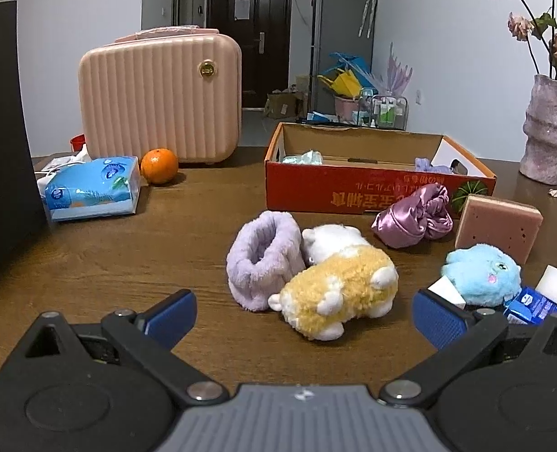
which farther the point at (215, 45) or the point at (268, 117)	The point at (268, 117).
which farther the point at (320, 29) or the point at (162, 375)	The point at (320, 29).
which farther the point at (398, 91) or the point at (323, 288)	The point at (398, 91).
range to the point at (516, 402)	0.05 metres.
